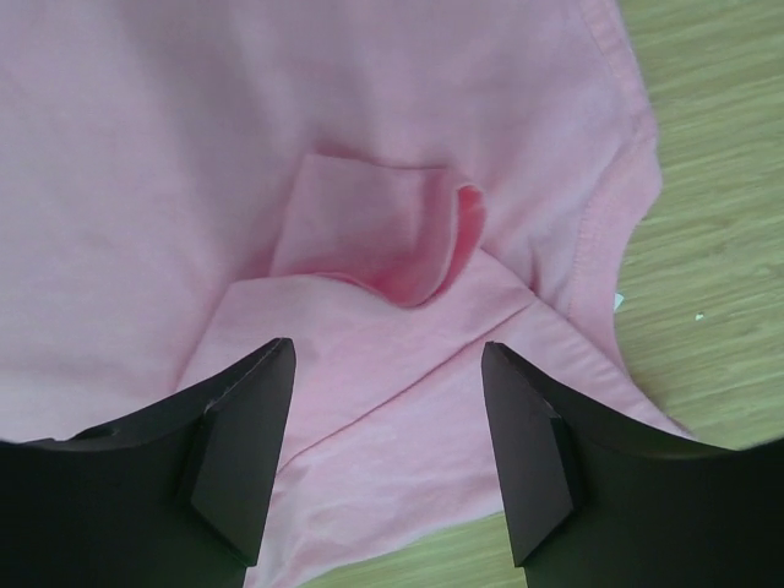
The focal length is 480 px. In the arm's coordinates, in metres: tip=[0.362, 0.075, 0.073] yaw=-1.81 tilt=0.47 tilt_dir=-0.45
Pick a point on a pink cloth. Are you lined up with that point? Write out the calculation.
Pink cloth: at (393, 184)
Spot straight below the gripper: (373, 285)
Gap right in the image ≈ 0.008 m
Gap up in the image ≈ 0.041 m
Image right, in the arm's axes = (cos(yaw), sin(yaw)) = (cos(-1.81), sin(-1.81)) = (-0.237, -0.972)
Image up, in the arm's axes = (-sin(yaw), cos(yaw)) = (0.972, -0.237)
Move = gap right × image right + gap up × image up = 0.008 × (-0.237, -0.972) + 0.041 × (0.972, -0.237) = (0.038, -0.017) m
Target = tip + move = (0.362, 0.075) + (0.038, -0.017) = (0.400, 0.058) m
Distance to move = √(0.038² + (-0.017)²) = 0.042 m
Lined up (within 0.02 m)? 0.042 ≥ 0.02, so no
